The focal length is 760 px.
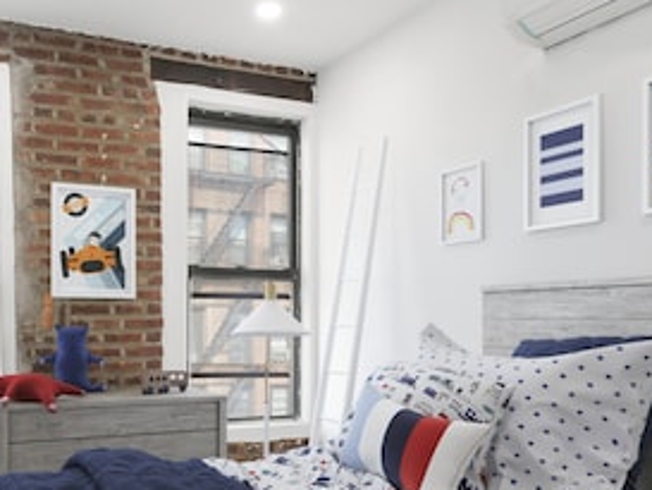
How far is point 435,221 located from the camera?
11.6 ft

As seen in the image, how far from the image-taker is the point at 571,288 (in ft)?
9.12

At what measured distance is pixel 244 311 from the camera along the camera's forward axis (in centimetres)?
439

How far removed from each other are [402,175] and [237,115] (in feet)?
3.86

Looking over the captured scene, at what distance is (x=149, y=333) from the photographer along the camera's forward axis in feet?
12.8

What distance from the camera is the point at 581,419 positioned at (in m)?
2.11

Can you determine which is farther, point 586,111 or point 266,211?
point 266,211

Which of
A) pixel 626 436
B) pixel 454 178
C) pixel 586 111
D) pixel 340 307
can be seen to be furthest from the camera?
pixel 340 307

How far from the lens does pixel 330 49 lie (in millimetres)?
4203

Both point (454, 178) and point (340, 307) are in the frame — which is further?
point (340, 307)

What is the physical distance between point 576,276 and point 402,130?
4.23 feet

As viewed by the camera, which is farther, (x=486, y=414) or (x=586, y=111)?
(x=586, y=111)

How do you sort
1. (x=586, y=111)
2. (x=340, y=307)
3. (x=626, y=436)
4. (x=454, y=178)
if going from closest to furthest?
(x=626, y=436), (x=586, y=111), (x=454, y=178), (x=340, y=307)

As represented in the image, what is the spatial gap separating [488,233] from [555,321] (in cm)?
56

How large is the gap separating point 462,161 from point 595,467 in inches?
66.4

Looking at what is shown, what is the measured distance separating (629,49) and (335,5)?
56.1 inches

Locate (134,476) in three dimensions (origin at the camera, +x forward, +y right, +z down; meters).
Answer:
(1.70, -0.45, 0.54)

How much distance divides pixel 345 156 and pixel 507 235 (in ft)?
4.39

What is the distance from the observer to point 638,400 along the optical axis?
2.11m

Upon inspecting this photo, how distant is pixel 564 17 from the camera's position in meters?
2.80

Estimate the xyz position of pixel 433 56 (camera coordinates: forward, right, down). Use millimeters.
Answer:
(3624, 466, -832)

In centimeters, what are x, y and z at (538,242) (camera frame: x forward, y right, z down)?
(301, 79, 0)

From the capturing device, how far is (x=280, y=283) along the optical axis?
449 centimetres
